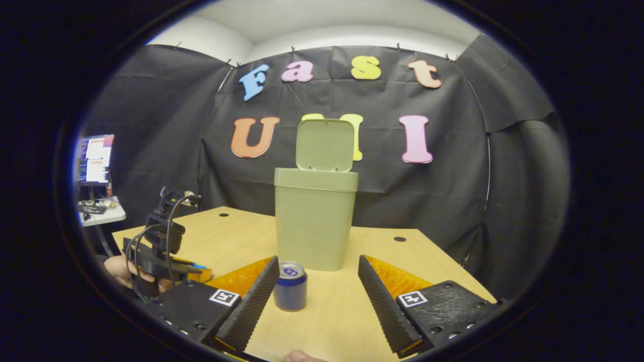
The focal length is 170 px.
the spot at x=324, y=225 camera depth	37.8 centimetres
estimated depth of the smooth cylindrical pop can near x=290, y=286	21.6 centimetres
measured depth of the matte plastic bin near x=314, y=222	37.9 centimetres
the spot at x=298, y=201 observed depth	37.8 centimetres
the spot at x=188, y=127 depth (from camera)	77.8 centimetres
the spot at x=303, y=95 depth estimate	92.2 centimetres
